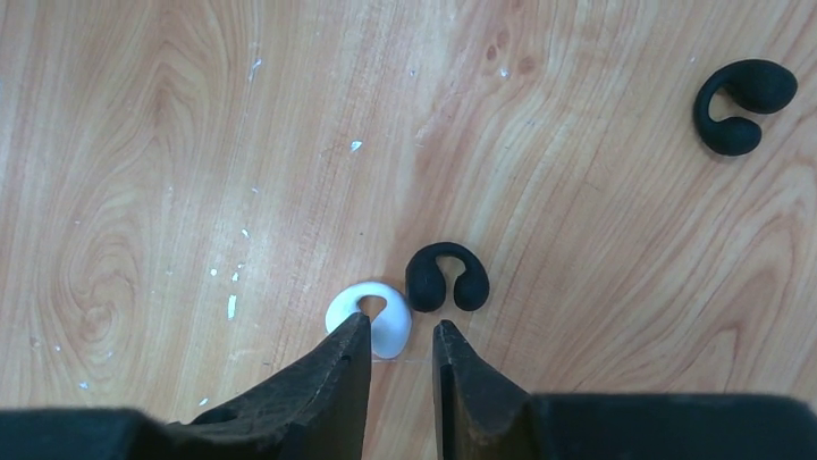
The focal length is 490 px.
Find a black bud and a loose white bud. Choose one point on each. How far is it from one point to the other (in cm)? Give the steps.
Black bud: at (434, 251), depth ≈ 15.5 cm
Loose white bud: at (389, 311), depth ≈ 16.3 cm
Difference across the image ≈ 2.5 cm
Depth difference = 16.3 - 15.5 = 0.8 cm
Straight-line distance = sqrt(difference across the image^2 + depth difference^2) = sqrt(2.5^2 + 0.8^2) = 2.6 cm
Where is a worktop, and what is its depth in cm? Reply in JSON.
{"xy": [114, 170], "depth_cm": 16.2}
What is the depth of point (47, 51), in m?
0.156
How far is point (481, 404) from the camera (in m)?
0.081
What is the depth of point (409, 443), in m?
0.175
